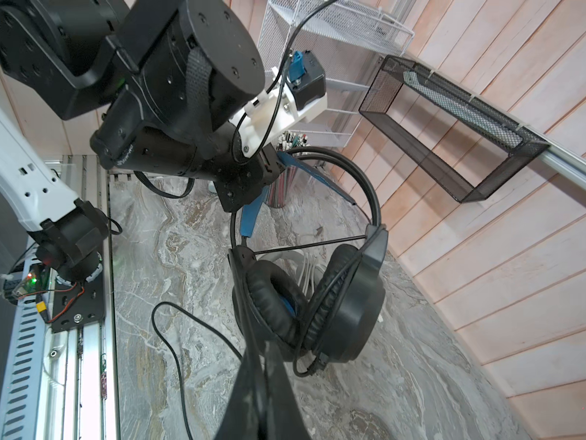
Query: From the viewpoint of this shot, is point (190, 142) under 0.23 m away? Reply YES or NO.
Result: YES.
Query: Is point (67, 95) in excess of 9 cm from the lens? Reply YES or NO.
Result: YES.
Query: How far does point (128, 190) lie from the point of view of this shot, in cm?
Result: 54.4 cm, roughly.
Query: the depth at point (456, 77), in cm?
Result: I'd say 63.6 cm.
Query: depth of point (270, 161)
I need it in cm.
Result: Somewhere near 24.3 cm.
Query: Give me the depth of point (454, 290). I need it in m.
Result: Somewhere near 0.689 m.
